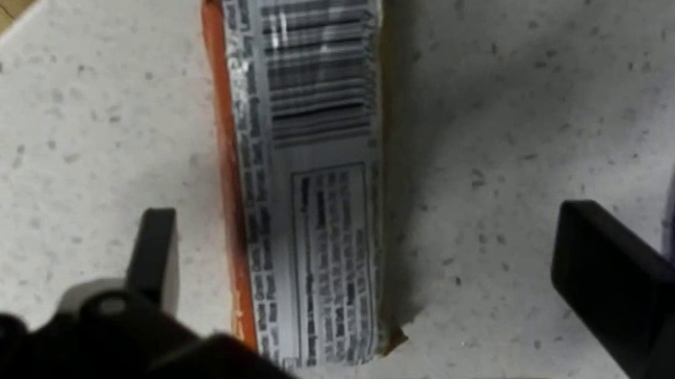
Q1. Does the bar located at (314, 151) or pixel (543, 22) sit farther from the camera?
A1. Pixel (543, 22)

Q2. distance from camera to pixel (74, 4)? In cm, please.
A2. Approximately 16.1 cm

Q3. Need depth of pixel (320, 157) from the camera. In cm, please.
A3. Approximately 16.1 cm

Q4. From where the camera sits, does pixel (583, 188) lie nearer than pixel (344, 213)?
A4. No

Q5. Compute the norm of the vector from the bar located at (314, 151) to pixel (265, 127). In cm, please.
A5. Approximately 1.3 cm

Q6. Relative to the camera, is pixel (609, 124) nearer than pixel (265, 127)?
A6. No

